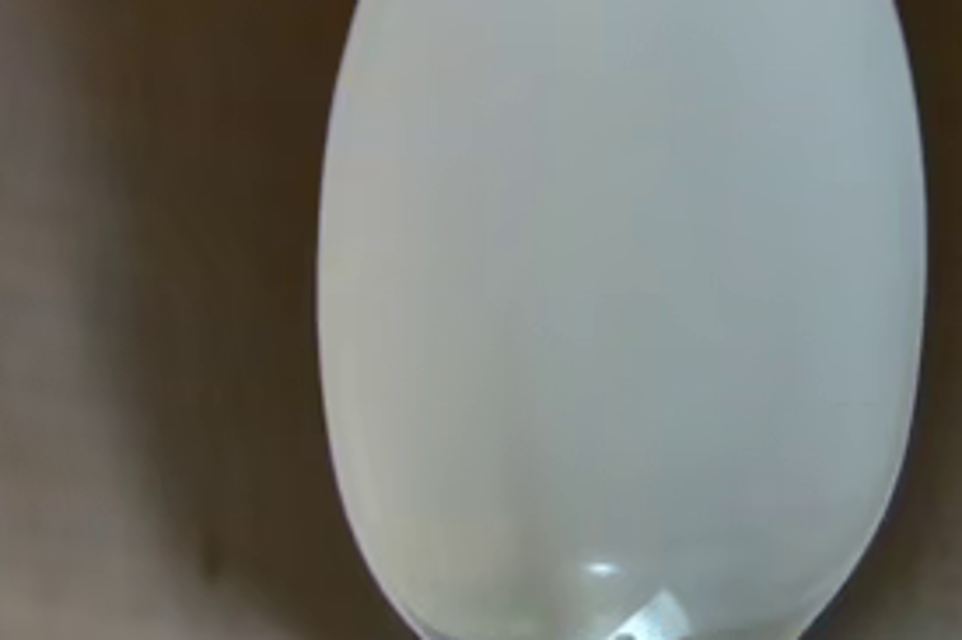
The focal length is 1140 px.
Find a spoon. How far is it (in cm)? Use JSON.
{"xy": [624, 218], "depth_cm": 6.7}
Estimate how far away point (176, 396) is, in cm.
7.4
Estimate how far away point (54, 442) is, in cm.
7.6
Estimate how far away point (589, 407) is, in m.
0.073
